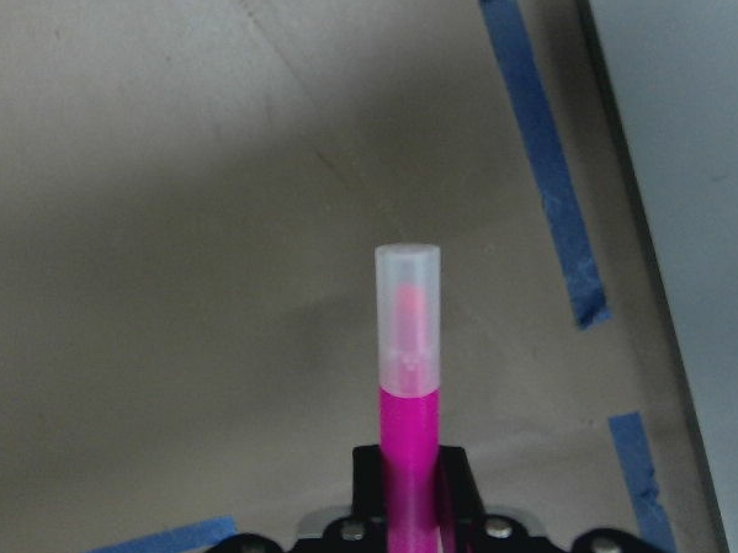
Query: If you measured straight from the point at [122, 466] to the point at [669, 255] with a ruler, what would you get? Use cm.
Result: Around 19.4 cm.
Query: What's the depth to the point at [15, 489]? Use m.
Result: Around 0.211 m.
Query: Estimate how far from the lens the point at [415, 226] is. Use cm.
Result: Around 17.8 cm.
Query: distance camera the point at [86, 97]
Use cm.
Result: Around 18.0 cm.
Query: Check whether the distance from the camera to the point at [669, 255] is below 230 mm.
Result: Yep.
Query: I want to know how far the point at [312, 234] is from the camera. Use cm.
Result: Around 18.2 cm.
